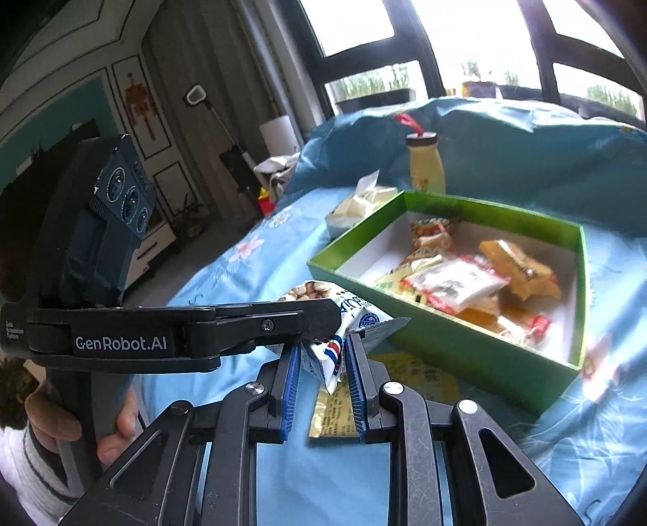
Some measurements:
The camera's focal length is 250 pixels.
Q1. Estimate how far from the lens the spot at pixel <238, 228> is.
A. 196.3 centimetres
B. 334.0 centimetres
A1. A. 196.3 centimetres

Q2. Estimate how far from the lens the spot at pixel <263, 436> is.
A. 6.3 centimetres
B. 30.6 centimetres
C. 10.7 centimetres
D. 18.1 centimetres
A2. A. 6.3 centimetres

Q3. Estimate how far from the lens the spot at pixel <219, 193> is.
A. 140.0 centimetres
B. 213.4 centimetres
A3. B. 213.4 centimetres

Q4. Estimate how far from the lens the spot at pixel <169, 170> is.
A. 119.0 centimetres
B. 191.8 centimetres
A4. B. 191.8 centimetres

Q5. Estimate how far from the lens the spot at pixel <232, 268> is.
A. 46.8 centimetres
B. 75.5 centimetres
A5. A. 46.8 centimetres

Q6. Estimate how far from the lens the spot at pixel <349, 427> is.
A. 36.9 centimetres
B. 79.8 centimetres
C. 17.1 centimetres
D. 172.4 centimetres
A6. C. 17.1 centimetres

